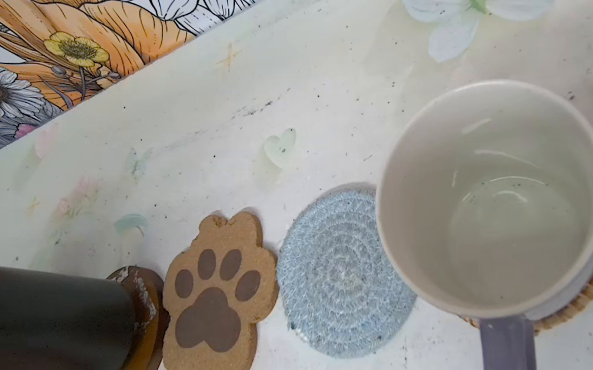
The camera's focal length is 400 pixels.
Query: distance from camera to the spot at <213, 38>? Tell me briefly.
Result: Depth: 17.8 in.
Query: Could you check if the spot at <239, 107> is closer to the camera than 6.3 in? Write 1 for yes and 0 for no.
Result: 0
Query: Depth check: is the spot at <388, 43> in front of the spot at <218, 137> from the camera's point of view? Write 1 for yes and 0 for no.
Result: 1
